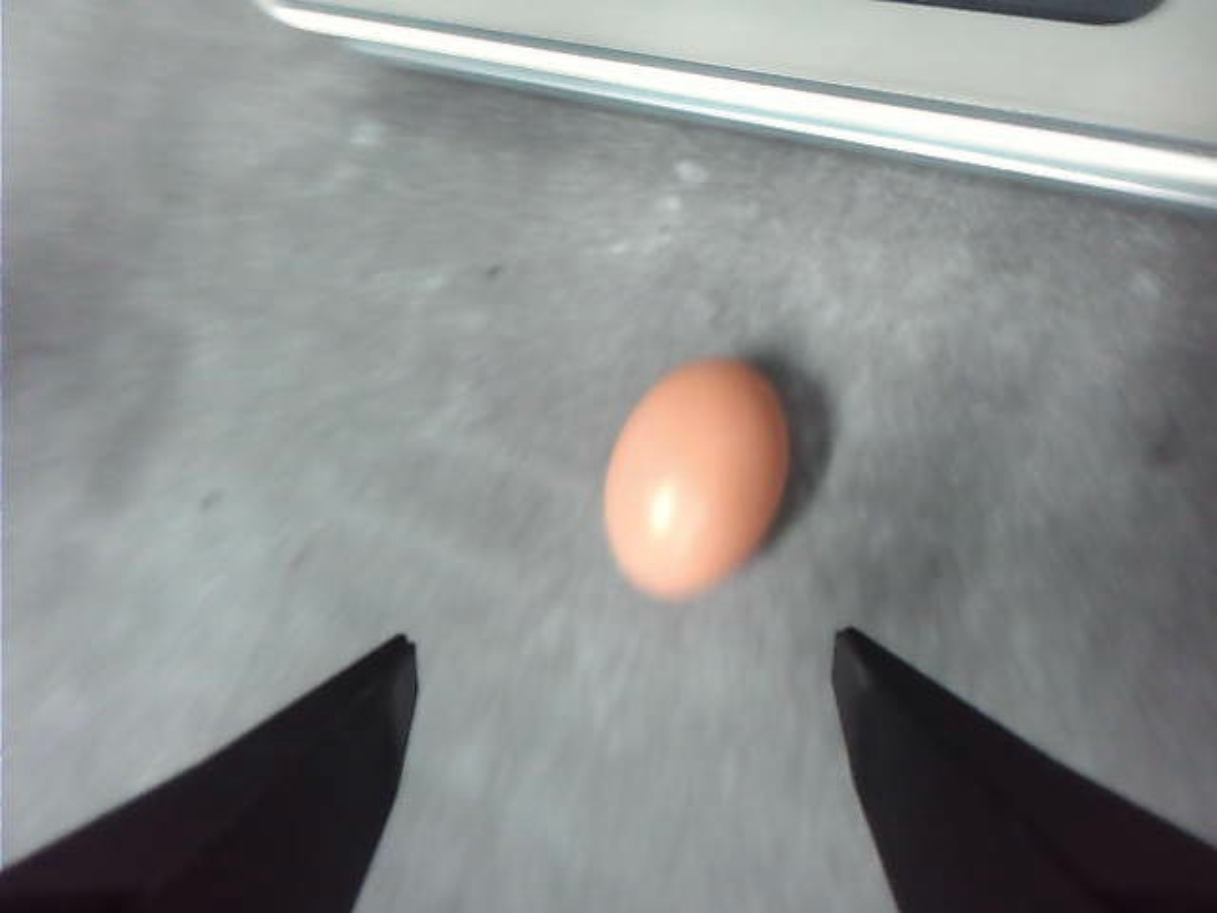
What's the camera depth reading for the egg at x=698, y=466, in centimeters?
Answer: 19.7 centimeters
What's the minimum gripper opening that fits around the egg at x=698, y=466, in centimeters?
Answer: 4.3 centimeters
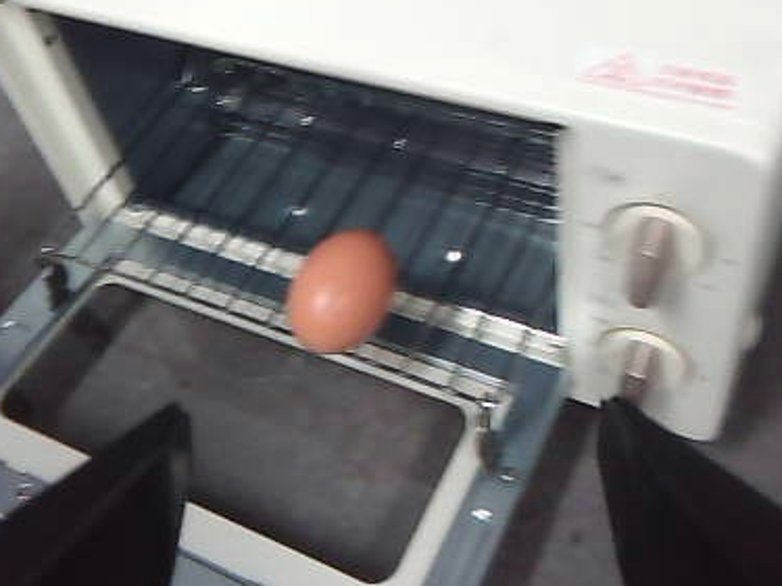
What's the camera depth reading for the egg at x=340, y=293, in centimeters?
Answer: 41.0 centimeters
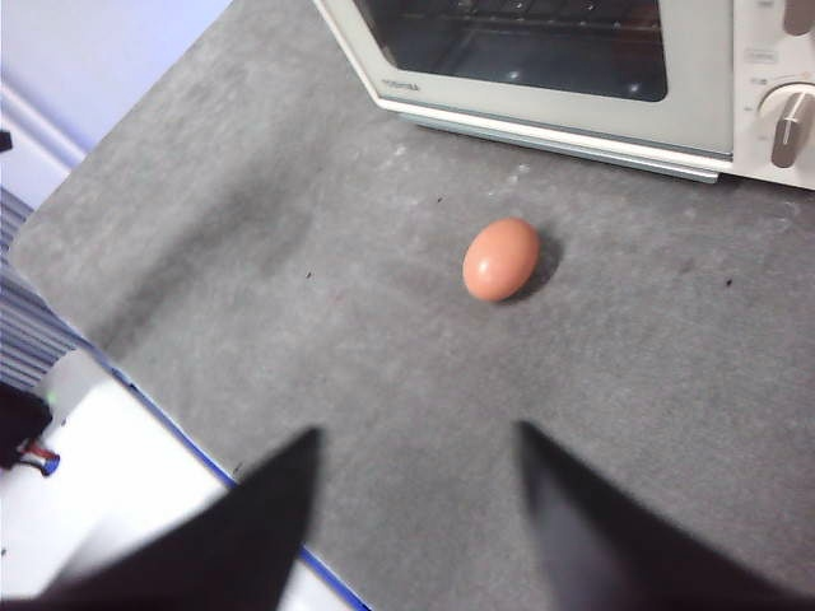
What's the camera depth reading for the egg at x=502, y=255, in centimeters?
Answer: 35.0 centimeters
